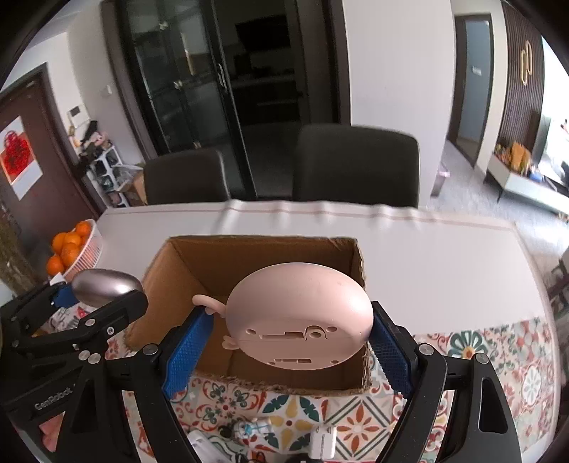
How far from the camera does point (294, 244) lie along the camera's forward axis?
227 mm

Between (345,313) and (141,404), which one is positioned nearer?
(141,404)

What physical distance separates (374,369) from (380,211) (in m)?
0.330

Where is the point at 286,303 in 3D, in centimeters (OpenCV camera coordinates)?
(-0.1, 2.4, 8.7)

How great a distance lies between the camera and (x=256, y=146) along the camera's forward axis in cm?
248.2

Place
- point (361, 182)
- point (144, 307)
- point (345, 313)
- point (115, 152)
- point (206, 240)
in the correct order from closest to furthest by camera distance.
1. point (345, 313)
2. point (144, 307)
3. point (206, 240)
4. point (361, 182)
5. point (115, 152)

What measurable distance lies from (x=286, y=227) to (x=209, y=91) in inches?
49.92

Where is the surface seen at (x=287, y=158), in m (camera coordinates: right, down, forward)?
(0.003, -0.910, 2.174)

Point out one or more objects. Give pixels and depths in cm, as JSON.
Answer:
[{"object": "cardboard box", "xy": [261, 256], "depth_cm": 24.8}, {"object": "pink toy", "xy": [301, 315], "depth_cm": 8.5}]

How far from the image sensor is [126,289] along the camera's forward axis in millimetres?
114

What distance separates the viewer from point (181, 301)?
286 millimetres

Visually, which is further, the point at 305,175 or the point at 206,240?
the point at 305,175

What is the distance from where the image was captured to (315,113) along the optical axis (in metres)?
1.246

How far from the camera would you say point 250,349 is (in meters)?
0.104

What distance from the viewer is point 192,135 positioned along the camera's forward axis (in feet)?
4.547

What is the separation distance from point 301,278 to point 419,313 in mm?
306

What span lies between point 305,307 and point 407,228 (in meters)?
0.419

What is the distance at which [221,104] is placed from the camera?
1179 millimetres
